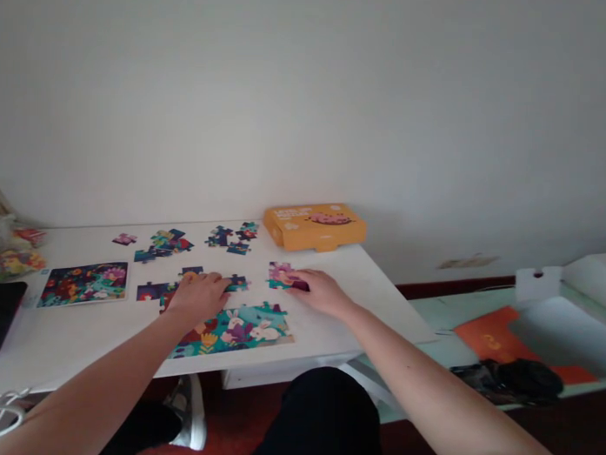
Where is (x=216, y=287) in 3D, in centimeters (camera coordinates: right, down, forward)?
(-15.1, 14.2, 45.7)

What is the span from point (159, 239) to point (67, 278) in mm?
222

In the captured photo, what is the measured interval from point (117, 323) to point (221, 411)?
1.43 metres

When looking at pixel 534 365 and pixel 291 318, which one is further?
pixel 534 365

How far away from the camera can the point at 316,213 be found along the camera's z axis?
73.4 cm

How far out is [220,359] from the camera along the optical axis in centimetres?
40.5

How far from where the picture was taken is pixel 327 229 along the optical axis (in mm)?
700

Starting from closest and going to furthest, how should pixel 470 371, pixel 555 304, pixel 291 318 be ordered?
pixel 291 318
pixel 470 371
pixel 555 304

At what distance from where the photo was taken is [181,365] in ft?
1.25

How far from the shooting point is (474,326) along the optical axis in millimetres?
853

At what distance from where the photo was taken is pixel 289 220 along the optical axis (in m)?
0.68

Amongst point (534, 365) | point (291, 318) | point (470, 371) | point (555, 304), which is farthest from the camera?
point (555, 304)

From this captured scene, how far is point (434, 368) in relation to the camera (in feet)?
1.20

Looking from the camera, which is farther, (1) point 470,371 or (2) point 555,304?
(2) point 555,304

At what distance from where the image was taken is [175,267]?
1.770 feet

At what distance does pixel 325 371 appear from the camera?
2.144 feet

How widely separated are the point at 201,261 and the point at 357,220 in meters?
0.41

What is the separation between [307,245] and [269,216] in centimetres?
13.4

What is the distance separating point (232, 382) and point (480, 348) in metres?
0.68

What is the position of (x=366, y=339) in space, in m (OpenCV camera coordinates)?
(0.088, 0.217, 0.425)

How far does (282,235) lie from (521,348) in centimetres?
68.7

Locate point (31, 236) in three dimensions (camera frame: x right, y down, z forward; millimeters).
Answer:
(-610, 23, 484)
